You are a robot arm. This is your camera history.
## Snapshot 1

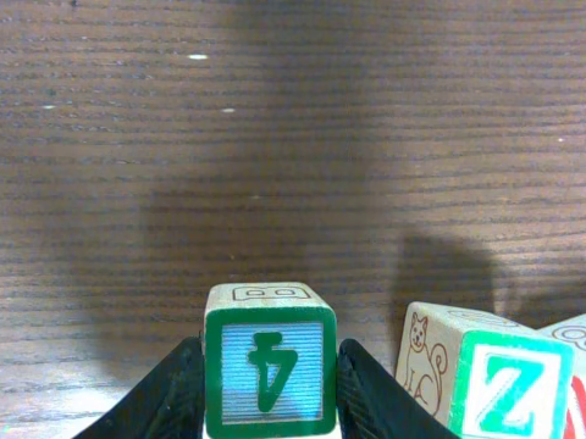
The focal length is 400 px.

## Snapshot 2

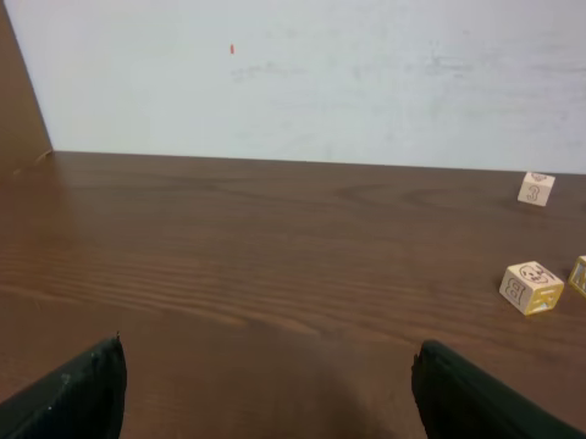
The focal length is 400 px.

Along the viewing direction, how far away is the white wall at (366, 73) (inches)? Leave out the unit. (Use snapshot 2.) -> 21.5
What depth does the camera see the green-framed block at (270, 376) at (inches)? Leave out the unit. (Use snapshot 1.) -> 3.4
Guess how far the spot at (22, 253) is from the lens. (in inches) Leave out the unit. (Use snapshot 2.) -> 16.6
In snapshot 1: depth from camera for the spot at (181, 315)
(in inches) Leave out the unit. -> 4.5
